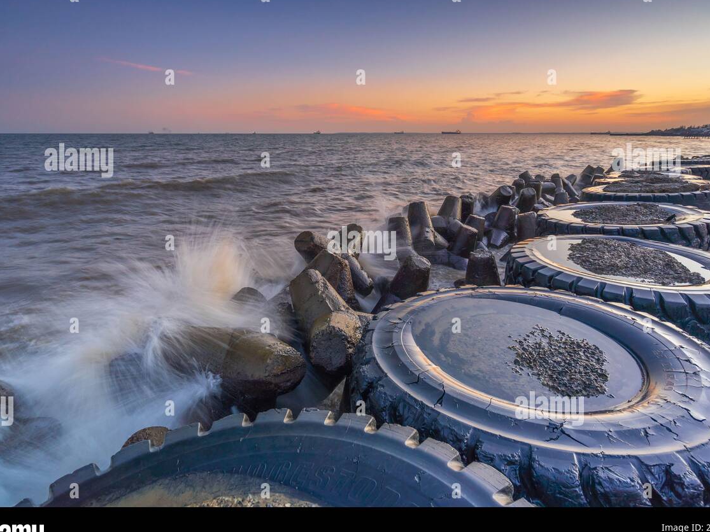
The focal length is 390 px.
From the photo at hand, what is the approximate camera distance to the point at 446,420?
5.77 ft

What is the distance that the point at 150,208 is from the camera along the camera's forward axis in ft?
45.3

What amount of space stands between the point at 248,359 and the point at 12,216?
13.1 metres

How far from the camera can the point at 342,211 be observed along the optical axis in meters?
14.1

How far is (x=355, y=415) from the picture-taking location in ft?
6.23

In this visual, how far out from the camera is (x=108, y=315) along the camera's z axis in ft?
19.3

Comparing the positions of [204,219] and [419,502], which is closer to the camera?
[419,502]

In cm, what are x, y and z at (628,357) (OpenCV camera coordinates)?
(162, 54, 228)

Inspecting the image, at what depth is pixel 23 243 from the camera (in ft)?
32.0

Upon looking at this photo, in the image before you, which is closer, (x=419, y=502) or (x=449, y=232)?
(x=419, y=502)

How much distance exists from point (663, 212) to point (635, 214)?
456 millimetres

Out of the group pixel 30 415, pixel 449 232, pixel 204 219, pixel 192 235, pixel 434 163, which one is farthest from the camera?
pixel 434 163

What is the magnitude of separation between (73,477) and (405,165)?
96.0 feet

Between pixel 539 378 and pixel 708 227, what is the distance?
4329 millimetres

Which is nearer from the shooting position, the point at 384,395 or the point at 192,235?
the point at 384,395

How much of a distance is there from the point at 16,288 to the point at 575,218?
9.35 metres

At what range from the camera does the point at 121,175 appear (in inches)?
813

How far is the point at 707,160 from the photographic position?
16500 mm

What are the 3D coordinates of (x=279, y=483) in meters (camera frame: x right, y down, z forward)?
(-0.31, 0.90, 1.61)

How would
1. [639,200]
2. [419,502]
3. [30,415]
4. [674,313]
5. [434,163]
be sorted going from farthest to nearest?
[434,163] → [639,200] → [30,415] → [674,313] → [419,502]

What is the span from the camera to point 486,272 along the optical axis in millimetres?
5088

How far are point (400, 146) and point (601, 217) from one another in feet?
193

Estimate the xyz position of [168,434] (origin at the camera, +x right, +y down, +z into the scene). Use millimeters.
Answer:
(-893, 807, 1875)
